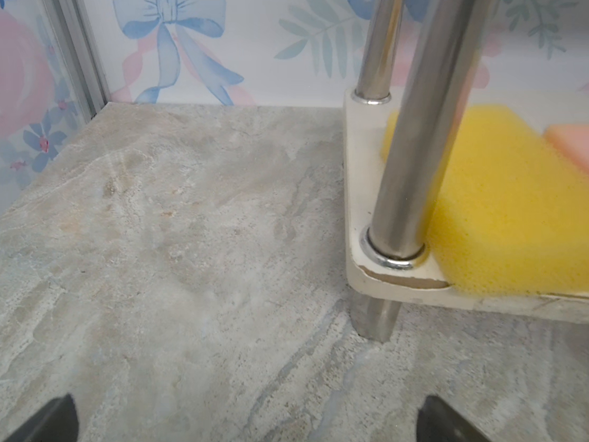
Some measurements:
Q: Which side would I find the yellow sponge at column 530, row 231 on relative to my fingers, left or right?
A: Going by the photo, right.
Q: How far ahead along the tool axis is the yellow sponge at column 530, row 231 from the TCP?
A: Roughly 0.056 m.
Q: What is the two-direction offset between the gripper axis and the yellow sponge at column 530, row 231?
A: Move the gripper 0.111 m to the right and 0.021 m up.
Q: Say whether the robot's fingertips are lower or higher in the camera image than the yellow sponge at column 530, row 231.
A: The robot's fingertips are lower in the camera image.
